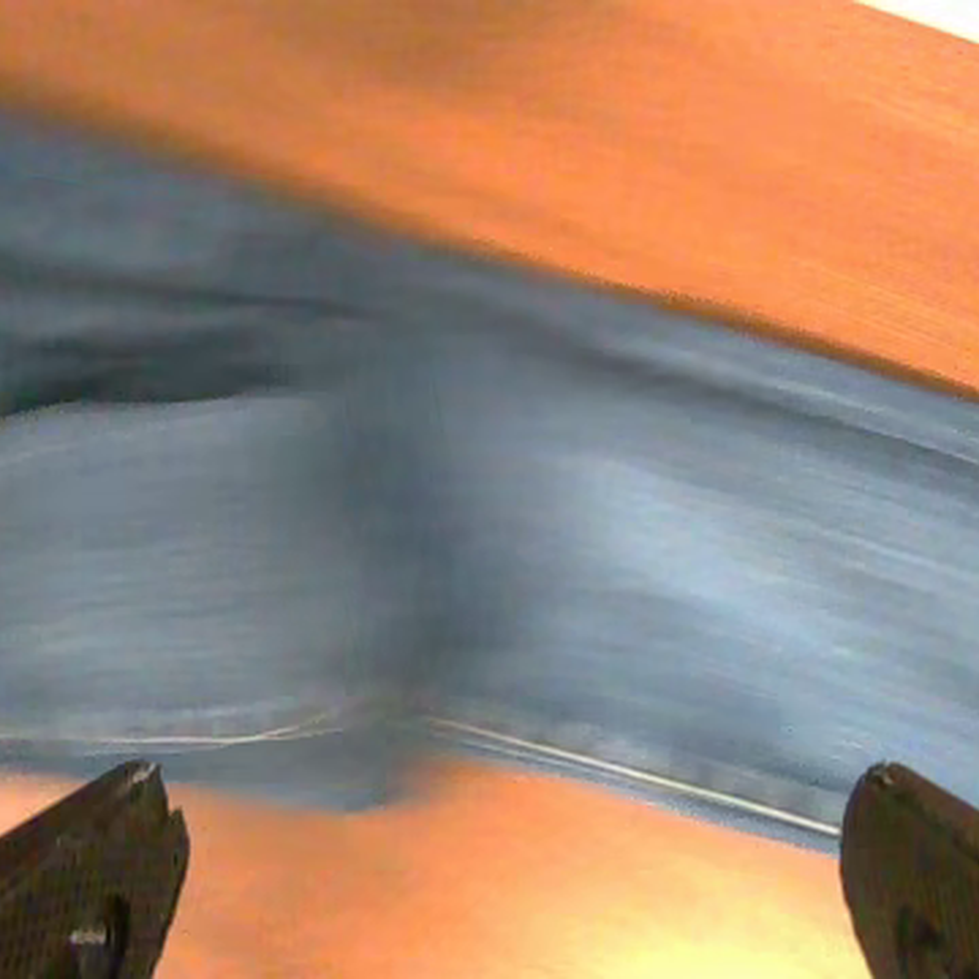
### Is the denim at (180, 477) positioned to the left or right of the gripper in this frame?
Left.

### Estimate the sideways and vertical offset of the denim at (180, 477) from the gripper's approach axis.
Left: 0.116 m / down: 0.053 m.

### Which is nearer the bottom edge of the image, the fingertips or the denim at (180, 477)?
The fingertips.

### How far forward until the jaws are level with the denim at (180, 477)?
Approx. 0.208 m.

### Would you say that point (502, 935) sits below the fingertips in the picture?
Yes.

